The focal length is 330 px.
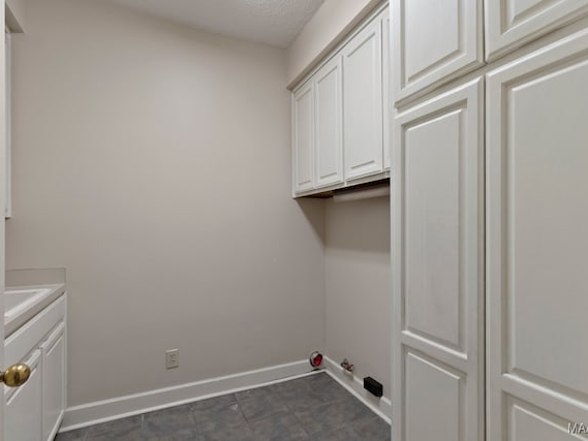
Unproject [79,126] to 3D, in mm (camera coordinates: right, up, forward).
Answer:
(-1320, 579, 2096)

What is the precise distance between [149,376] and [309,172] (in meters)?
1.76

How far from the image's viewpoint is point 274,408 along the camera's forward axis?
7.14 ft

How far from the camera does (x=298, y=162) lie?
2611 millimetres

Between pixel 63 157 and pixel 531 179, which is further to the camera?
pixel 63 157

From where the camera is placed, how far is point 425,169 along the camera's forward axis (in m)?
1.15

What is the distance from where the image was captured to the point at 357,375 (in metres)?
2.35

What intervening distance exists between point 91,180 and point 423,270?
6.61ft

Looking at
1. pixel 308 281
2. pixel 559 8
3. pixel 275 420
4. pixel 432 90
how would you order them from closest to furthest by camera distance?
pixel 559 8 < pixel 432 90 < pixel 275 420 < pixel 308 281

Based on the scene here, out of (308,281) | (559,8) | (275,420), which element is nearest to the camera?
(559,8)

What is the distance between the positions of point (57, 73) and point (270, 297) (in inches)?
79.2

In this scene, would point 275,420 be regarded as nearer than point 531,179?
No

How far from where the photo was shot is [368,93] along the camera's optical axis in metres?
1.80

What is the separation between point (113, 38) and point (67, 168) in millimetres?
878

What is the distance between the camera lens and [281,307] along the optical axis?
8.68 feet

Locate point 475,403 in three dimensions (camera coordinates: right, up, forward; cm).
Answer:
(54, -54, 97)

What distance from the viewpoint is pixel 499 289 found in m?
0.90

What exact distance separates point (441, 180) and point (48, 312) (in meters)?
1.90

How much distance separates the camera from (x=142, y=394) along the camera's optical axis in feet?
7.23

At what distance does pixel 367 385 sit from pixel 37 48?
289 centimetres

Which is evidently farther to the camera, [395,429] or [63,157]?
[63,157]

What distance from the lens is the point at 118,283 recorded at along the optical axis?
2182 millimetres

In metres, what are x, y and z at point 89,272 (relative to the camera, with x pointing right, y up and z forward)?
(-1.27, -0.32, 2.12)
